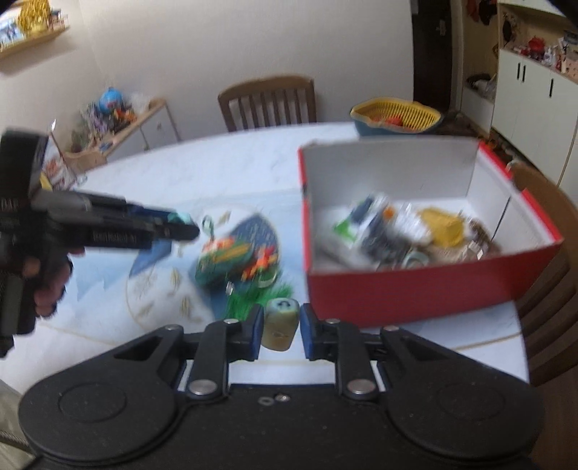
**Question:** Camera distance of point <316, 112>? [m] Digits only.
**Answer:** 1.252

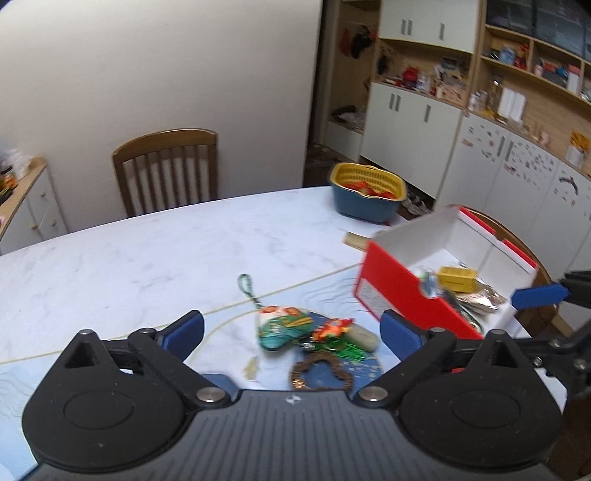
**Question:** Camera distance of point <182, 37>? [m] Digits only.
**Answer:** 0.817

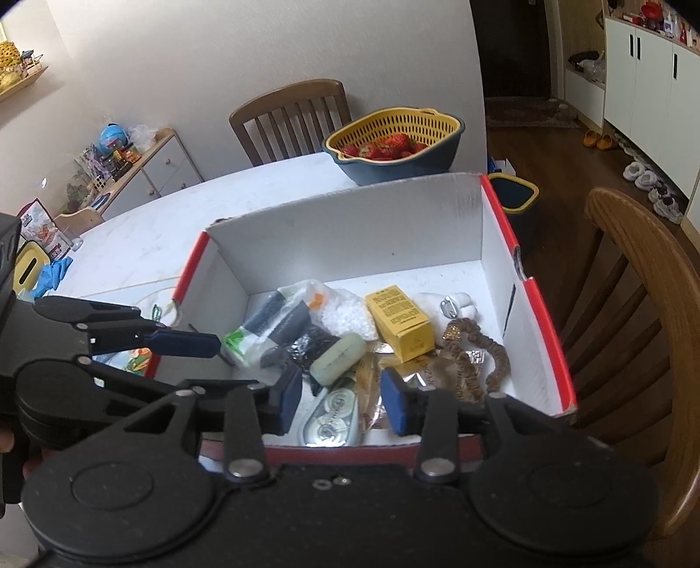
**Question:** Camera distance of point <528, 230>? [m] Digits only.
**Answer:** 1.108

